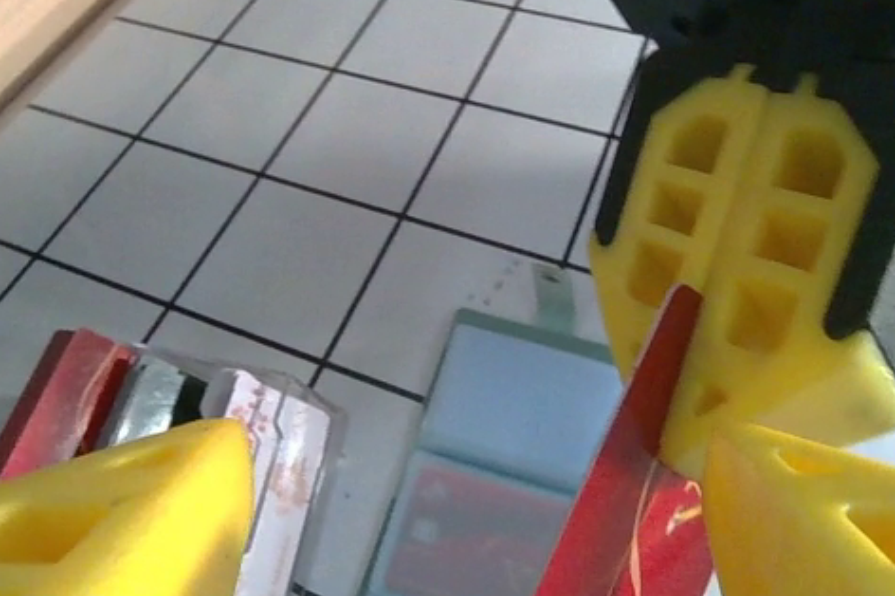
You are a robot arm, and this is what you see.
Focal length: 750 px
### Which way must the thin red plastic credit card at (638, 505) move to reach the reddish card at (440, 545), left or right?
Left.

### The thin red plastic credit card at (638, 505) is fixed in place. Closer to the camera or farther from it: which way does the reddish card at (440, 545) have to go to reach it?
Closer.

